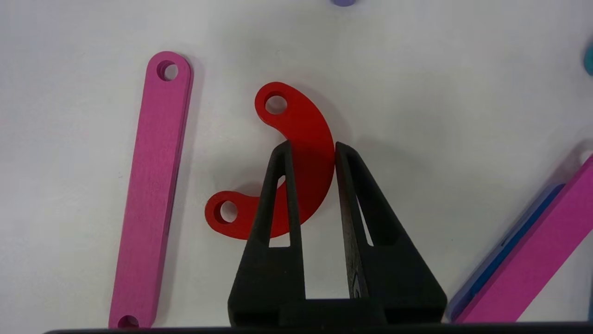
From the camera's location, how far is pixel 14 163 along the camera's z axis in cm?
13.2

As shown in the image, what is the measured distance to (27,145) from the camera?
133 mm

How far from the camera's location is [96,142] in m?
0.134

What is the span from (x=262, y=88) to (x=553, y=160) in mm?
142

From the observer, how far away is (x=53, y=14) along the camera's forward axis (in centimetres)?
13.2

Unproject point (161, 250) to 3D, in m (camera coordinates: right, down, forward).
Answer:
(-0.058, 0.038, 0.131)

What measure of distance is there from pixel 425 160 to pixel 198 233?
0.111m

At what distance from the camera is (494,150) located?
0.463 ft

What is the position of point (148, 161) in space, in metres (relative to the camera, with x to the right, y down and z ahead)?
(-0.063, -0.002, 0.128)

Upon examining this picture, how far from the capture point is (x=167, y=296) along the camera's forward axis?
0.137 m

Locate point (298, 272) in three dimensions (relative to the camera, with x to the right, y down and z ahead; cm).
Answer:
(0.1, 2.6, 7.3)

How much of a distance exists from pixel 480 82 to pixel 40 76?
0.662 ft

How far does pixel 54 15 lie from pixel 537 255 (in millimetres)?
241

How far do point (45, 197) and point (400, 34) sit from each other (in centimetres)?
17.9

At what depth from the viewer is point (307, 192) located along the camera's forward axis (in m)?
0.122

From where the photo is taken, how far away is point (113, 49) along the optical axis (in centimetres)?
13.3

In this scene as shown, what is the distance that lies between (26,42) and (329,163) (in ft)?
0.473

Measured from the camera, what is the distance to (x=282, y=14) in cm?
13.6
